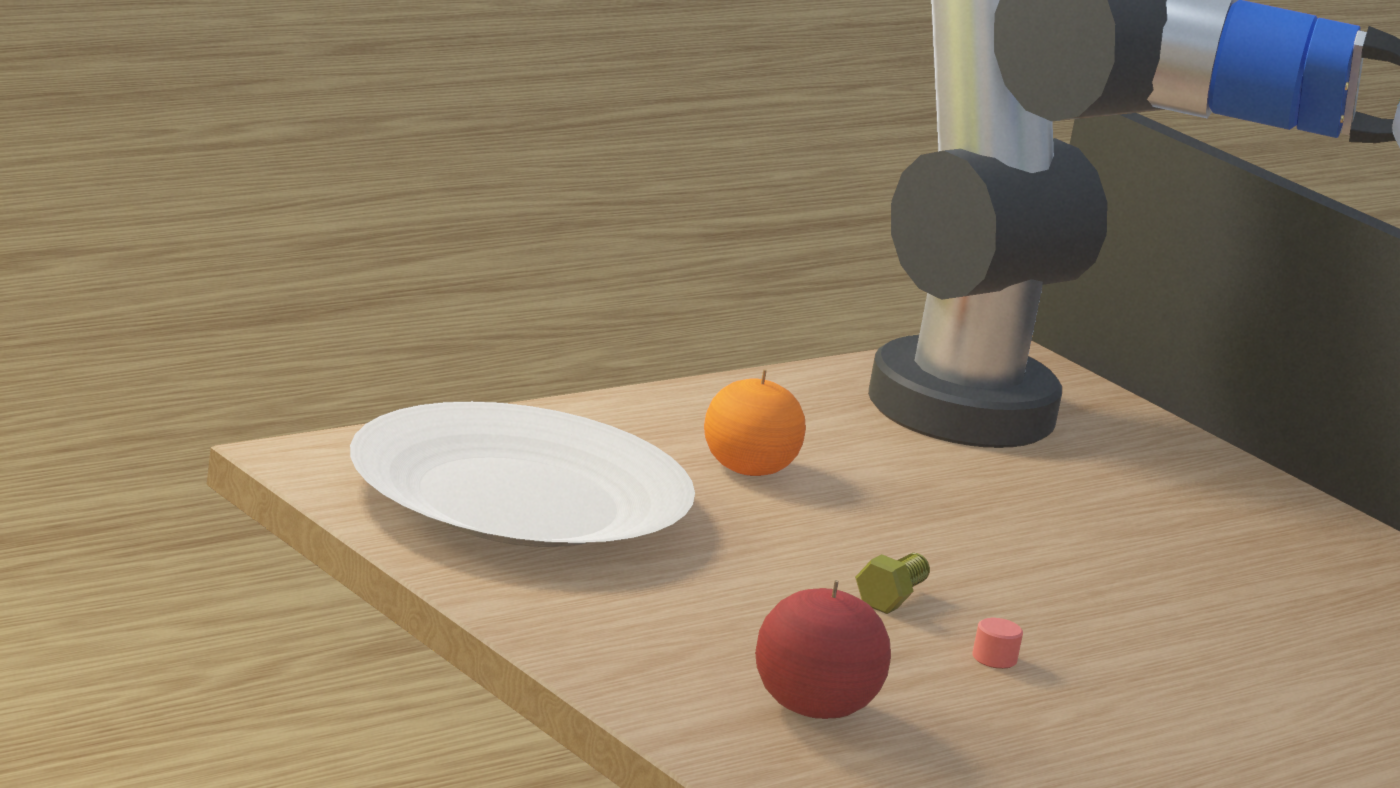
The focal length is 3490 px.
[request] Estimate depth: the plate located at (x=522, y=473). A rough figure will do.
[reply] Around 2.3 m
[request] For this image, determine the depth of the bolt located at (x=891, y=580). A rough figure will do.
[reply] Around 2.2 m
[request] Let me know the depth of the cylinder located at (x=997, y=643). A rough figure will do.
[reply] Around 2.1 m
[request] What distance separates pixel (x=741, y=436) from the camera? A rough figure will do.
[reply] Around 2.3 m
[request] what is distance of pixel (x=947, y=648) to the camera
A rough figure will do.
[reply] Around 2.1 m
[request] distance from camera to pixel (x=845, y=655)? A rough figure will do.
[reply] Around 2.0 m
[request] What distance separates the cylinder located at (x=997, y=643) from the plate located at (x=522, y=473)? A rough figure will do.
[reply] Around 0.4 m
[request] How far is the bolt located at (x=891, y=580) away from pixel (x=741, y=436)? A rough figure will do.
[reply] Around 0.2 m
